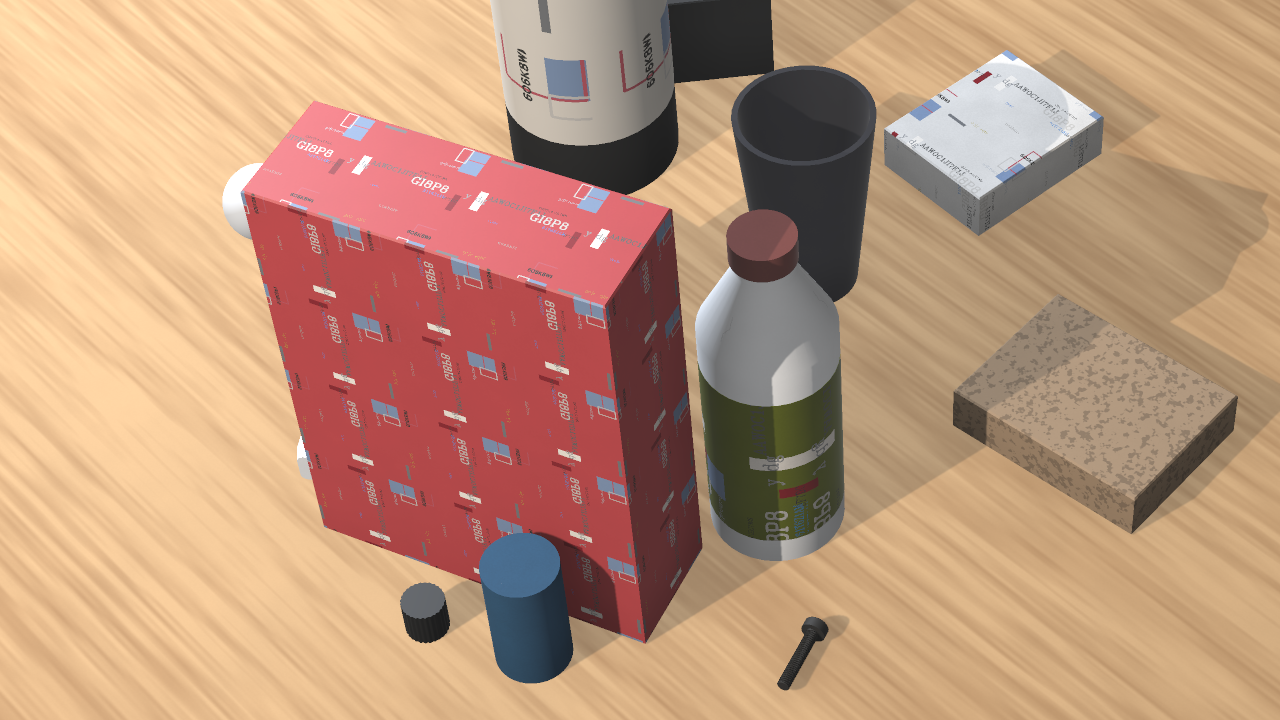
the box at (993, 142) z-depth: 1.42 meters
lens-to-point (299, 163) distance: 1.16 meters
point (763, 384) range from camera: 1.20 meters
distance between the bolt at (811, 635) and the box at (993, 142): 0.31 meters
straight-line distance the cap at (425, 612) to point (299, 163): 0.22 meters
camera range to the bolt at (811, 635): 1.25 meters
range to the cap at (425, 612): 1.26 meters
